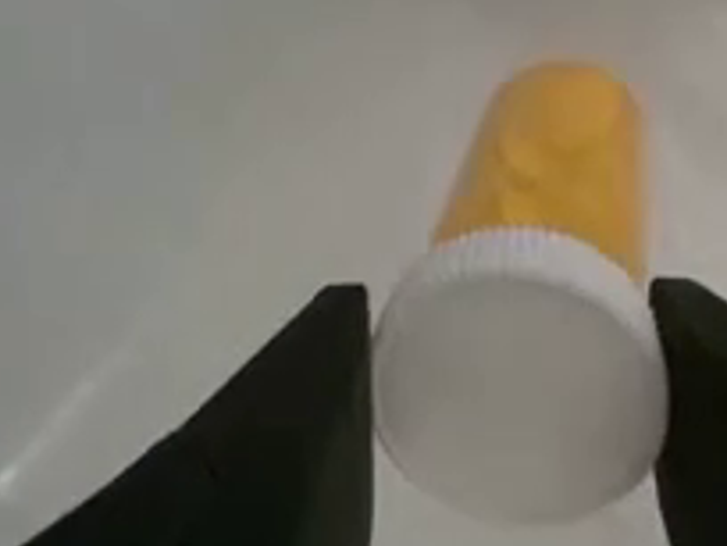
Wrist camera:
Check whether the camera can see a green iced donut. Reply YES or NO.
NO
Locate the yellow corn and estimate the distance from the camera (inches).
I can't answer that: there isn't a yellow corn in the photo.
